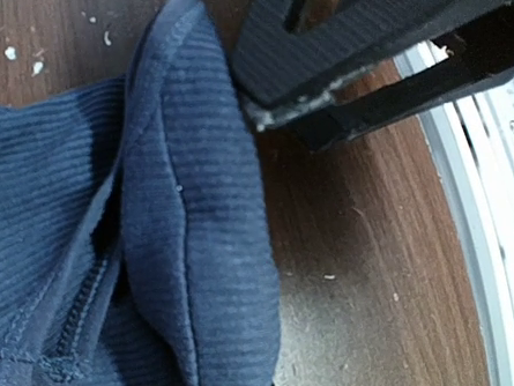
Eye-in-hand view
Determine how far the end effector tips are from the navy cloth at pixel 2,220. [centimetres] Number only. 7.0
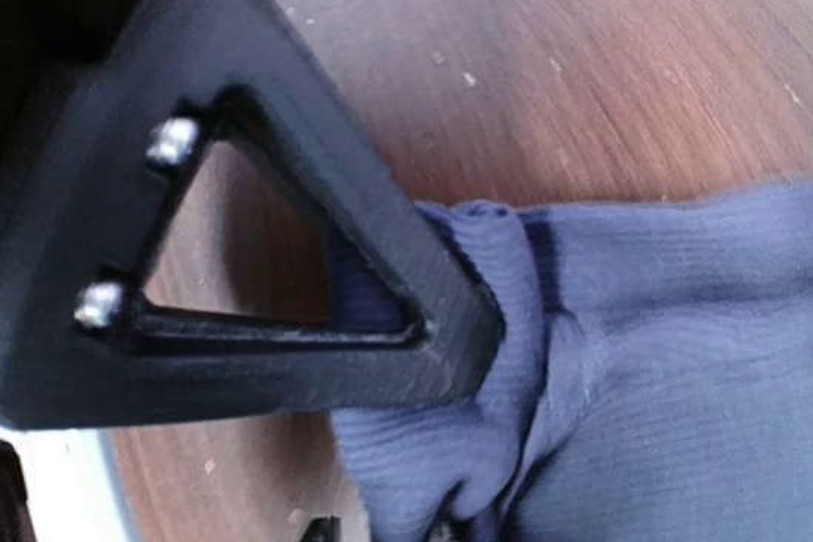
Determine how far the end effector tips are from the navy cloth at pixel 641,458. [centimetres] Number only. 5.3
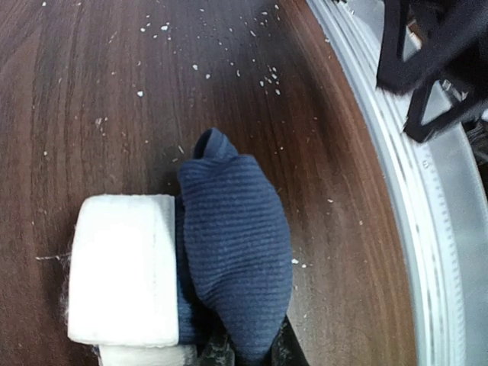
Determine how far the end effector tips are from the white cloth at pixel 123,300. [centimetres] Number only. 5.1
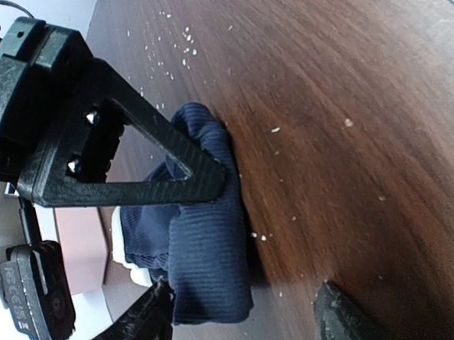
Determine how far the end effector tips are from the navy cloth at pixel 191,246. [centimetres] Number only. 3.0
